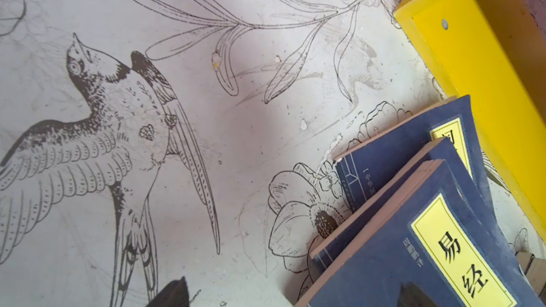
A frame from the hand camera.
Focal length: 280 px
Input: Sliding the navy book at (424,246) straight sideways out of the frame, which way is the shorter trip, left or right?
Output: Right.
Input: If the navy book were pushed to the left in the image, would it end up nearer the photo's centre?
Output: Yes.
